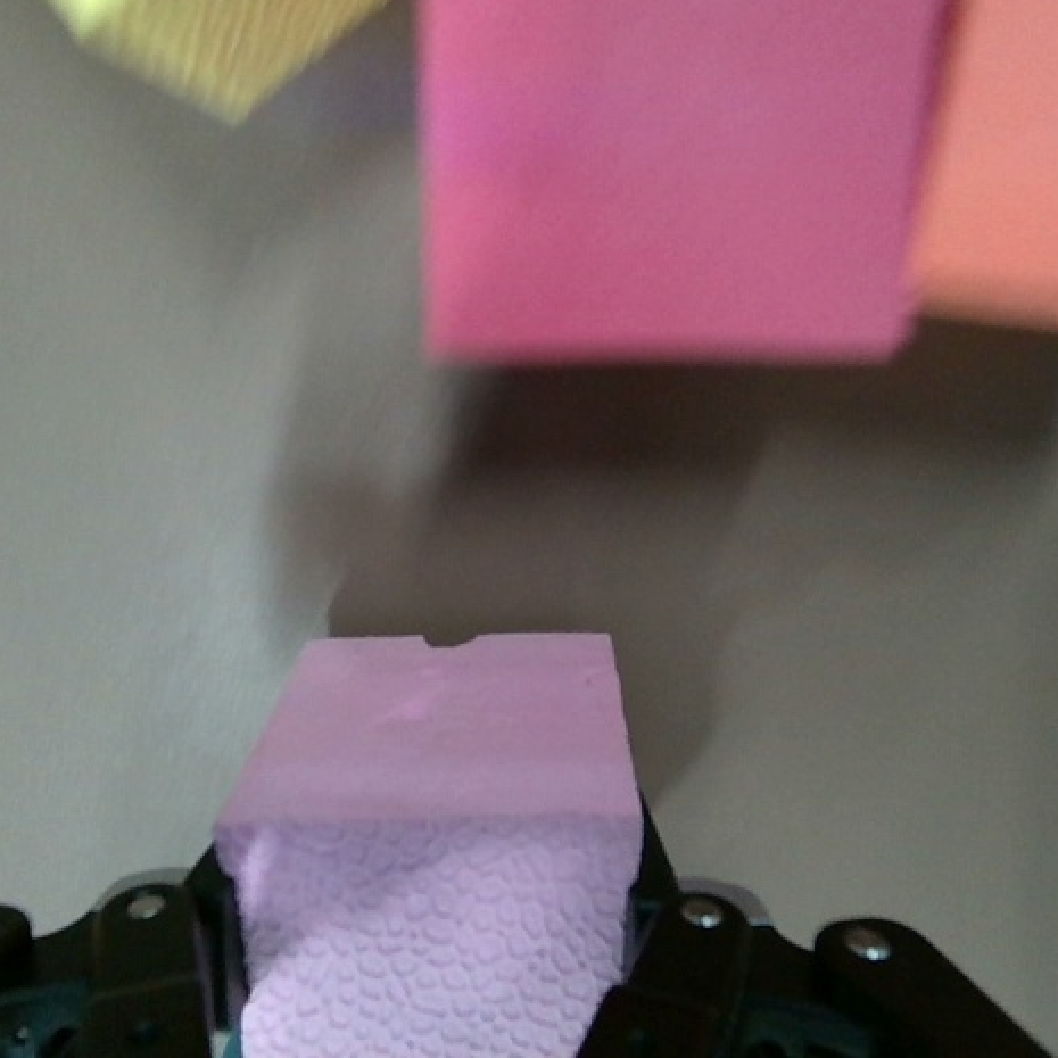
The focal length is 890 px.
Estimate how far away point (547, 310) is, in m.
0.108
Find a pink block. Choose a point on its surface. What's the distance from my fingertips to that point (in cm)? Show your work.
Where the fingertips would meet: at (447, 855), depth ~ 16.4 cm
Pink block: at (674, 153), depth ~ 10.3 cm
Ahead = object depth - fingertip depth = 10.3 - 16.4 = -6.1 cm
Right of the fingertips ~ 3.0 cm
Down from the fingertips ~ -10.5 cm
Straight-line distance = sqrt(ahead**2 + right**2 + down**2) = sqrt((-6.1)**2 + 3.0**2 + (-10.5)**2) = 12.5 cm
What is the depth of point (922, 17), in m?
0.098
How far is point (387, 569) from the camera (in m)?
0.180
